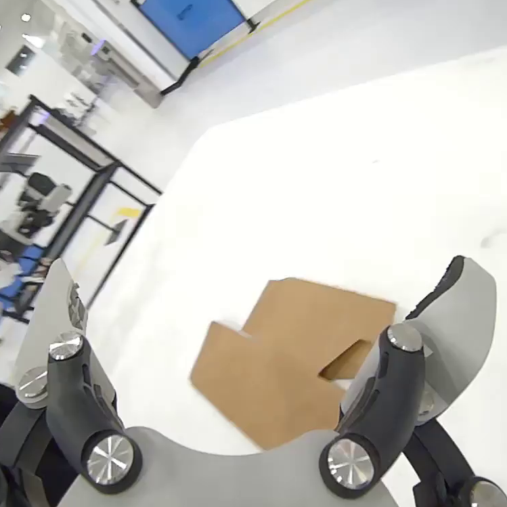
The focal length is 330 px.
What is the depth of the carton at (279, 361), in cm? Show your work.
True size ≈ 16.2 cm
Endpoints: (241, 431), (322, 284)
Apparent size = √((322 − 241)² + (431 − 284)²) = 168 px
Distance from the camera = focal length × true size ÷ apparent size = 330 × 16.2 ÷ 168 = 31.8 cm
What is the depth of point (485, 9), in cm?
128.4
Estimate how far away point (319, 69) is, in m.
2.053
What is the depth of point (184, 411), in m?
0.379
